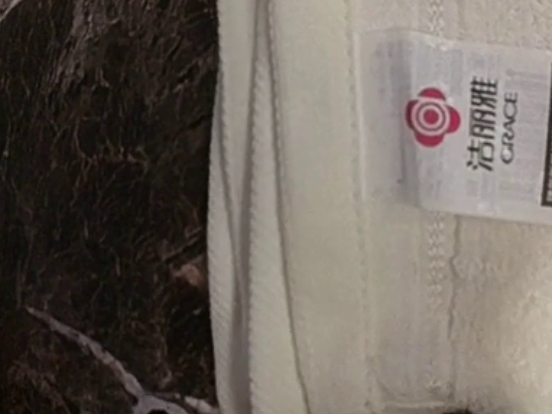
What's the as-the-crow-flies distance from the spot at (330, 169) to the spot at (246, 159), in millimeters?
19

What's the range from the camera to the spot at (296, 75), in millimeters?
94

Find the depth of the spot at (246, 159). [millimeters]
104

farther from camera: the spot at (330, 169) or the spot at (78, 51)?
spot at (78, 51)

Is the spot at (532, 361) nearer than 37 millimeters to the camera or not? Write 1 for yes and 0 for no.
0

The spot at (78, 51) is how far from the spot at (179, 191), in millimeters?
48

